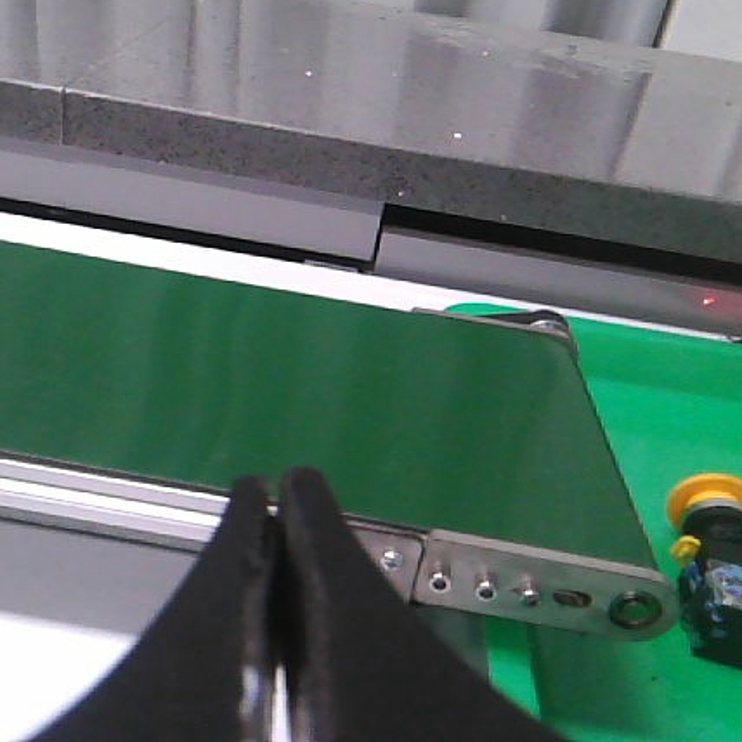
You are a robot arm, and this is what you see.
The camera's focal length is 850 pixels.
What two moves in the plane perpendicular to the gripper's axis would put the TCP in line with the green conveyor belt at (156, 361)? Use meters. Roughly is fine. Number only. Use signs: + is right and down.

-0.05, 0.07

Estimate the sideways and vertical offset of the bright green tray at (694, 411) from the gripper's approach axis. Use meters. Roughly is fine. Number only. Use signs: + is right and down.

0.24, 0.16

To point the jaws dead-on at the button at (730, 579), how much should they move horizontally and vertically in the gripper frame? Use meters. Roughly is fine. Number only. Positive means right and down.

0.17, 0.14

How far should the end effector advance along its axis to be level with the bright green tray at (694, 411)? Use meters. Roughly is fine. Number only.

0.34

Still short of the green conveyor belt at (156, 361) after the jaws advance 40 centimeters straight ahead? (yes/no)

No.

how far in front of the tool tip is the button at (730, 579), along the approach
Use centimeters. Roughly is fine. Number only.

18

